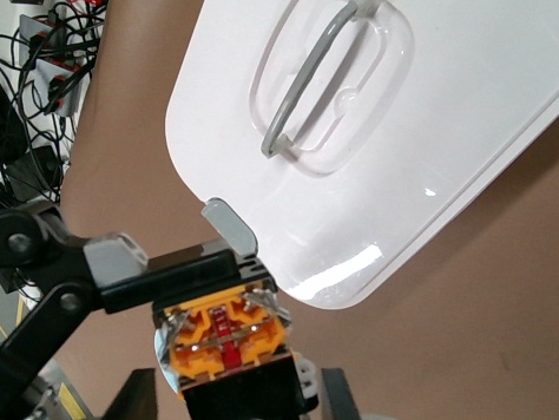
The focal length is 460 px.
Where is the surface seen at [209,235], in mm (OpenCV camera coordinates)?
(-100, 36, 647)

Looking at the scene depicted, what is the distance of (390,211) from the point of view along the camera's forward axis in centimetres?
30.1

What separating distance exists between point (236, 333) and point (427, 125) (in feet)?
0.60

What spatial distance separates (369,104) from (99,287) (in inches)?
8.04

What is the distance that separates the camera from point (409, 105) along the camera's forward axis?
27.3cm

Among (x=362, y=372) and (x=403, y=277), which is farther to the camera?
(x=362, y=372)

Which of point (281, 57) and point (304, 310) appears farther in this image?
point (304, 310)

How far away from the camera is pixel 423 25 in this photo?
0.837 ft

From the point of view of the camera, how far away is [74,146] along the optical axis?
2.621ft

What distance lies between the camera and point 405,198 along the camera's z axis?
29.3 centimetres

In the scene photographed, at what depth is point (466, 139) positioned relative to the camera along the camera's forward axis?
0.26 metres

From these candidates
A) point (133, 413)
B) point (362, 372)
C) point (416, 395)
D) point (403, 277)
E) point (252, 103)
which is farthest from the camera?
point (362, 372)

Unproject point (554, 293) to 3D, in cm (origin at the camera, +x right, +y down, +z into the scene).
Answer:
(23.8, 7.2, 39.7)

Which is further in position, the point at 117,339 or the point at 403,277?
the point at 117,339

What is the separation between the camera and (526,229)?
39.6cm

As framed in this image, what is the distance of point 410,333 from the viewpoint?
49.7 cm

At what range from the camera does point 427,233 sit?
0.29 metres

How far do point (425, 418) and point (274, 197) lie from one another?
0.34 m

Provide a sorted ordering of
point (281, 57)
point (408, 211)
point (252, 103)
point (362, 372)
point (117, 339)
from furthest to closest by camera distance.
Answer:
point (117, 339), point (362, 372), point (252, 103), point (281, 57), point (408, 211)

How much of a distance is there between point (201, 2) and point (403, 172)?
369 millimetres

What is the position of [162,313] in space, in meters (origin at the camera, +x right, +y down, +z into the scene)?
(-0.038, 0.033, 0.145)

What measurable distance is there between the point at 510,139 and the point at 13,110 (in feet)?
3.07

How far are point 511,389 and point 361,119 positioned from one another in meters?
0.33
